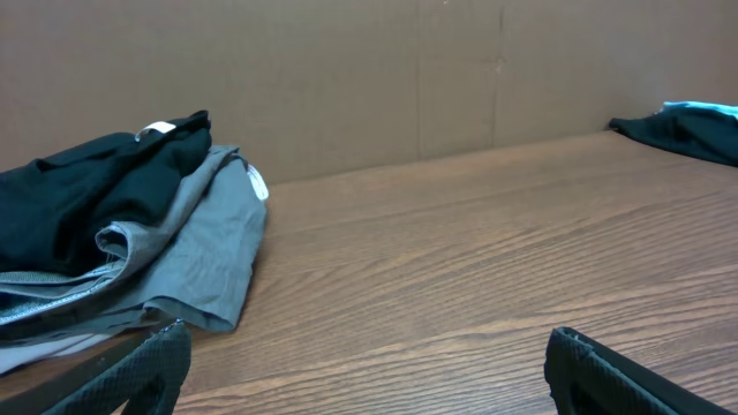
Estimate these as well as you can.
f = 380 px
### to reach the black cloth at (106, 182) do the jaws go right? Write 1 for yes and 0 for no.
0

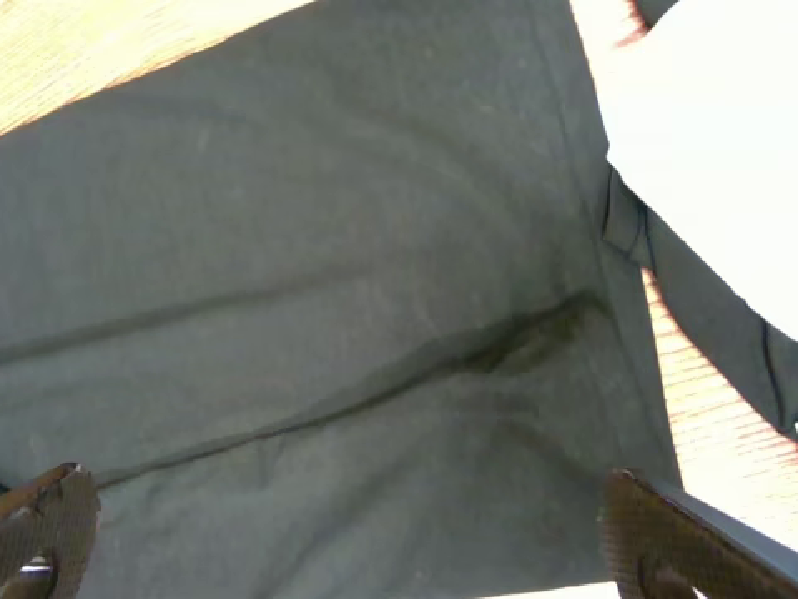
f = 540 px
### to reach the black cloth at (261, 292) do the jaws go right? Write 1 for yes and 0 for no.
0

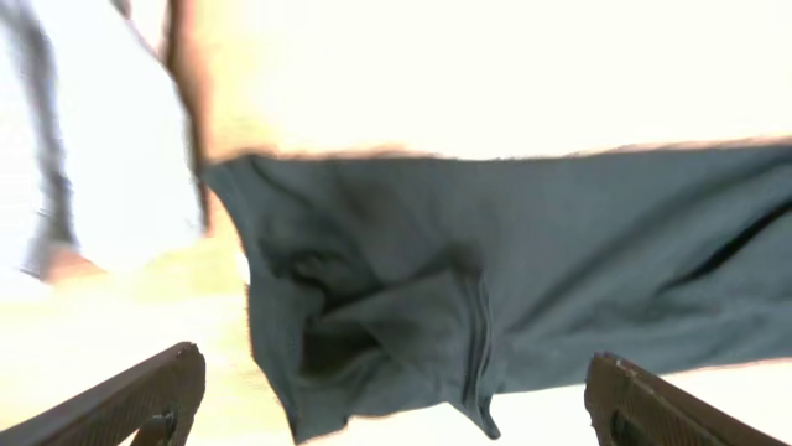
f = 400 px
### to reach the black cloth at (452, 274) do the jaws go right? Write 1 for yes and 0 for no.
1

